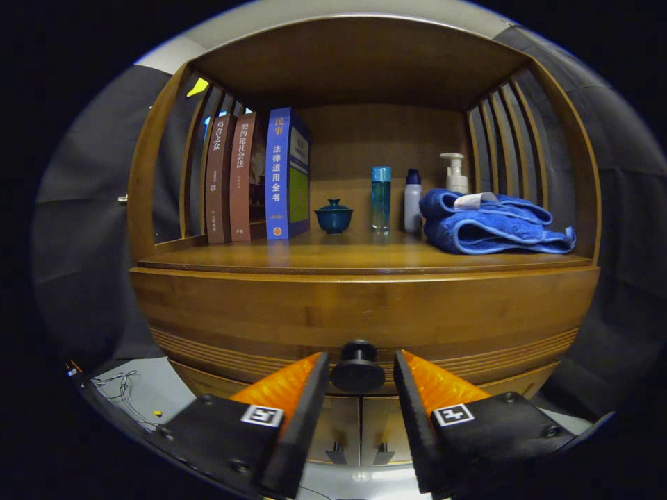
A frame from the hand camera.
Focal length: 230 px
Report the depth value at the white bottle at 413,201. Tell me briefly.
Around 387 mm.
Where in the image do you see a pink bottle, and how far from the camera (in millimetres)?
I don't see the pink bottle anywhere in the frame.
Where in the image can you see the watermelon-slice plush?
I can't answer that: there isn't a watermelon-slice plush in the photo.
